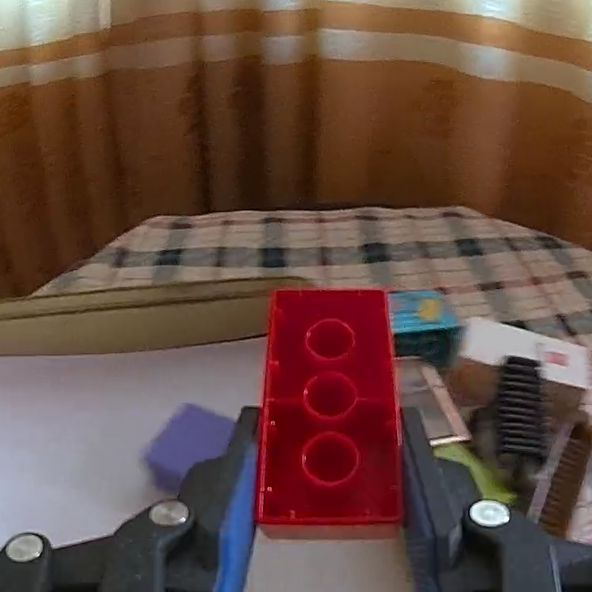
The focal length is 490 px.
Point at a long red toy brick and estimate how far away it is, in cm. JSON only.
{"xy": [329, 399], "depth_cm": 11.4}
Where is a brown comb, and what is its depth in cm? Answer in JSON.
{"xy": [569, 471], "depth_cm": 20.7}
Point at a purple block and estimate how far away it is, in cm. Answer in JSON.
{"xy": [183, 444], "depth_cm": 19.8}
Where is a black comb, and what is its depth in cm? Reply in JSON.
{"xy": [518, 408], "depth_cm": 20.4}
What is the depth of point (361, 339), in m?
0.122
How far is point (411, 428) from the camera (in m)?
0.106
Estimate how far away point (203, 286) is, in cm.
26.9
